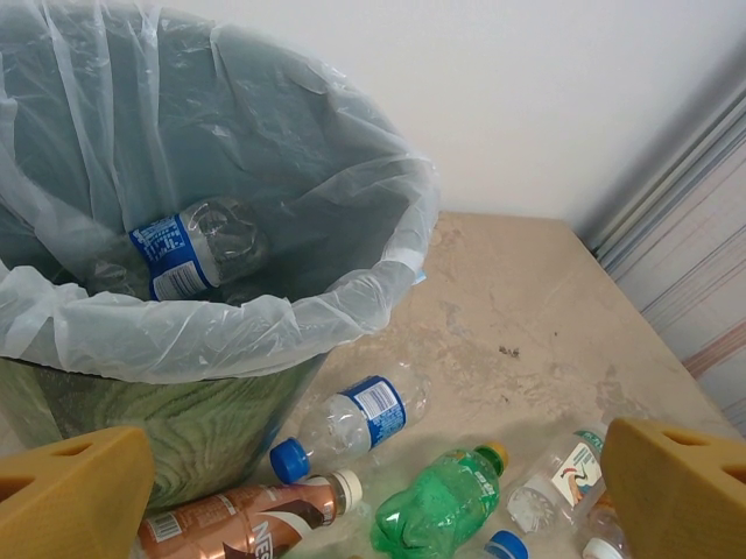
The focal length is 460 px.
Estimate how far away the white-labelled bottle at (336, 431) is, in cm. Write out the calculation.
Physical size ≈ 15.9 cm
Edges: (274, 469), (426, 377)
Size in pixels = √((426 − 274)² + (469 − 377)²) = 178 px
Distance = focal length × physical size ÷ size in pixels = 460 × 15.9 ÷ 178 = 41.1 cm
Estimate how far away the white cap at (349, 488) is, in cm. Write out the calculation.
Physical size ≈ 2.8 cm
Edges: (343, 470), (356, 506)
Size in pixels = √((356 − 343)² + (506 − 470)²) = 38 px
Distance = focal length × physical size ÷ size in pixels = 460 × 2.8 ÷ 38 = 33.9 cm
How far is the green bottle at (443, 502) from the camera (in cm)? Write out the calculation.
Physical size ≈ 5.8 cm
Edges: (418, 477), (473, 532)
Size in pixels = √((473 − 418)² + (532 − 477)²) = 78 px
Distance = focal length × physical size ÷ size in pixels = 460 × 5.8 ÷ 78 = 34.2 cm
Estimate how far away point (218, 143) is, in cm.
32.0
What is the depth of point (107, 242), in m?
0.332
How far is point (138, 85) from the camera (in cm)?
27.7
